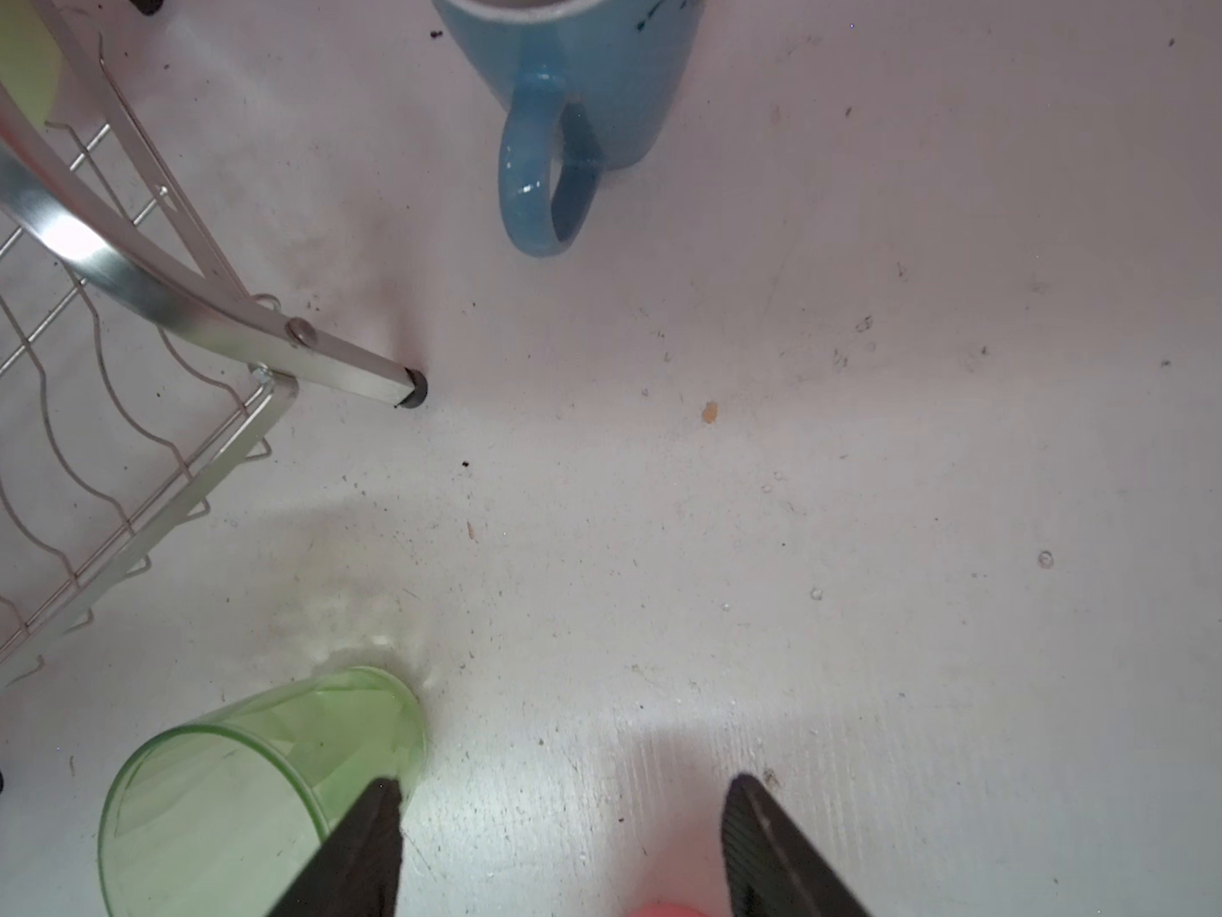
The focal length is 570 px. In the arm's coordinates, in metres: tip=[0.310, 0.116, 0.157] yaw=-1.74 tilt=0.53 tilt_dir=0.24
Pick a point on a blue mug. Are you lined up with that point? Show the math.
Blue mug: at (576, 40)
Spot straight below the gripper: (625, 617)
Gap right in the image ≈ -0.002 m
Gap up in the image ≈ 0.153 m
Image right, in the arm's axes = (cos(yaw), sin(yaw)) = (cos(-1.74), sin(-1.74)) = (-0.168, -0.986)
Image up, in the arm's axes = (-sin(yaw), cos(yaw)) = (0.986, -0.168)
Move = gap right × image right + gap up × image up = -0.002 × (-0.168, -0.986) + 0.153 × (0.986, -0.168) = (0.151, -0.024) m
Goal = tip + move = (0.310, 0.116) + (0.151, -0.024) = (0.461, 0.092) m
Length of the move = √(0.151² + (-0.024)²) = 0.153 m
Lined up (within 0.02 m)? 0.153 ≥ 0.02, so no
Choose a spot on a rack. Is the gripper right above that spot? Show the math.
Rack: at (33, 430)
Spot straight below the gripper: (625, 617)
Gap right in the image ≈ -0.304 m
Gap up in the image ≈ 0.079 m
Image right, in the arm's axes = (cos(yaw), sin(yaw)) = (cos(-1.74), sin(-1.74)) = (-0.168, -0.986)
Image up, in the arm's axes = (-sin(yaw), cos(yaw)) = (0.986, -0.168)
Move = gap right × image right + gap up × image up = -0.304 × (-0.168, -0.986) + 0.079 × (0.986, -0.168) = (0.129, 0.286) m
Goal = tip + move = (0.310, 0.116) + (0.129, 0.286) = (0.439, 0.402) m
Length of the move = √(0.129² + 0.286²) = 0.314 m
Lined up (within 0.02 m)? 0.314 ≥ 0.02, so no
